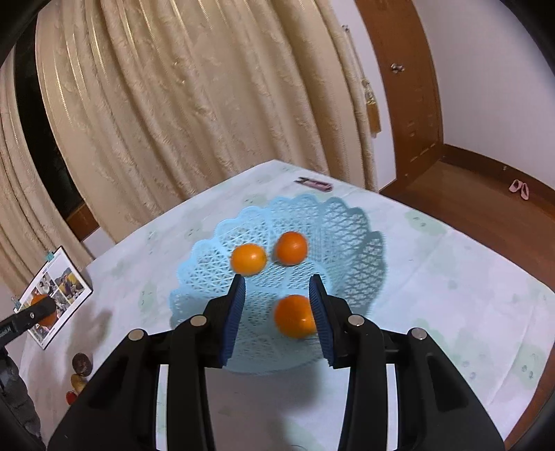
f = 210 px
| depth to the basket at (347, 235) | 218 mm. |
| the spot at (374, 315) distance from viewpoint | 166 mm. |
| depth separation the spot at (91, 226) to the spot at (423, 183) | 857 mm. |
| the spot at (302, 66) compared to the spot at (215, 375), nearer | The spot at (215, 375). |
| direct distance the basket at (347, 235)–the spot at (302, 66) | 806 mm. |
| depth reading for the spot at (127, 262) | 405 mm. |
| range the spot at (215, 375) to the spot at (91, 226) | 835 mm. |
| sensor-to-spot at (343, 161) distance | 876 mm. |
